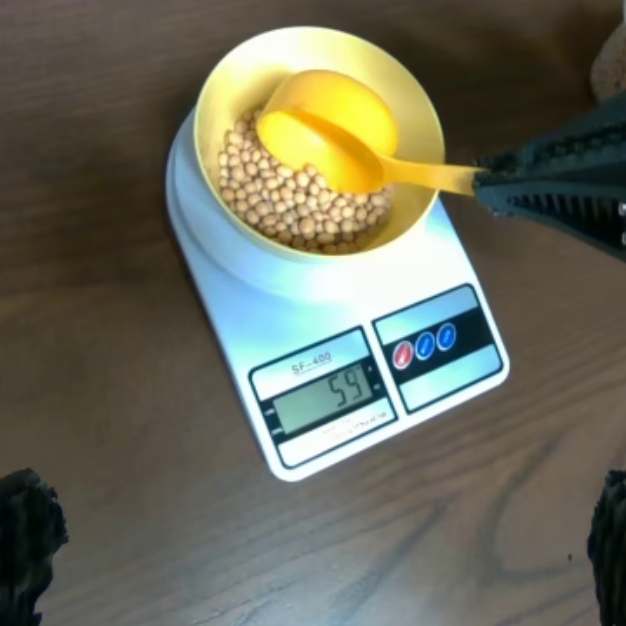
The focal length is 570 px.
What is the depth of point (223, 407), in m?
0.30
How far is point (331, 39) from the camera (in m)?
0.28
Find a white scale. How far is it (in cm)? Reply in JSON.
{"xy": [364, 346], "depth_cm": 30.7}
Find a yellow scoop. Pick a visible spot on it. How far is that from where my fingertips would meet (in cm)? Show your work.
Where the fingertips would meet: pixel (325, 514), depth ≈ 9.5 cm
Yellow scoop: pixel (324, 124), depth ≈ 23.7 cm
Ahead = object depth - fingertip depth = 23.7 - 9.5 = 14.2 cm
Right of the fingertips ≈ -0.2 cm
Down from the fingertips ≈ -11.4 cm
Straight-line distance = sqrt(ahead^2 + right^2 + down^2) = sqrt(14.2^2 + (-0.2)^2 + (-11.4)^2) = 18.2 cm
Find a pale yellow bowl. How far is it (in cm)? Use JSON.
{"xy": [286, 51], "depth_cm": 27.8}
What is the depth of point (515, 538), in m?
0.32
